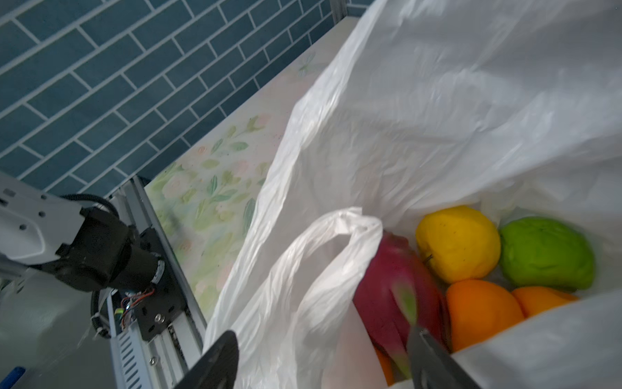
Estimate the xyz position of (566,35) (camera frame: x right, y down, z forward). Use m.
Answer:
(0.116, -0.068, 0.106)

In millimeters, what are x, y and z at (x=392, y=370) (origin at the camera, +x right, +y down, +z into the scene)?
(74, 148, 202)

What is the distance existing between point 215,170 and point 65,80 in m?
0.30

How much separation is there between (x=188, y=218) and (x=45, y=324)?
29.9cm

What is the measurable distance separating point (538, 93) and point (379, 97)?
3.42 inches

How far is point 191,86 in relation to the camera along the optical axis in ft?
1.97

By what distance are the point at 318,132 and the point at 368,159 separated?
1.96 inches

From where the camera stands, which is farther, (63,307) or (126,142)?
(126,142)

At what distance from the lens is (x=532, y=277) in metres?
0.20

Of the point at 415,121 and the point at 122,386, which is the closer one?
the point at 415,121

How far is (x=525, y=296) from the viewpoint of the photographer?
19.1cm

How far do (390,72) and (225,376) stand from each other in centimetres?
14.6

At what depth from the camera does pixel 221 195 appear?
468 mm

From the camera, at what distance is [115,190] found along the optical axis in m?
0.60

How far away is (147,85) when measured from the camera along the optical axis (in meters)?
0.55

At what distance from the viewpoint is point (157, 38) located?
0.52 meters

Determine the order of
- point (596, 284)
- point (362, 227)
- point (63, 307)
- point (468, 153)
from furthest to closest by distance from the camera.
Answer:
1. point (63, 307)
2. point (596, 284)
3. point (468, 153)
4. point (362, 227)

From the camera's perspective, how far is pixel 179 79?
1.898 feet

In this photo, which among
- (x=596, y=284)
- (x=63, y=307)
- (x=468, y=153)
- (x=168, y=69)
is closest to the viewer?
(x=468, y=153)

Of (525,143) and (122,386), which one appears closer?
(525,143)

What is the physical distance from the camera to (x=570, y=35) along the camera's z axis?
0.345ft

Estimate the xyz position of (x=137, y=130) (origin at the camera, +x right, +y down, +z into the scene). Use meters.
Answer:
(-0.405, -0.137, 0.571)

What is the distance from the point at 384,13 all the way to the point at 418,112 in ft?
0.19
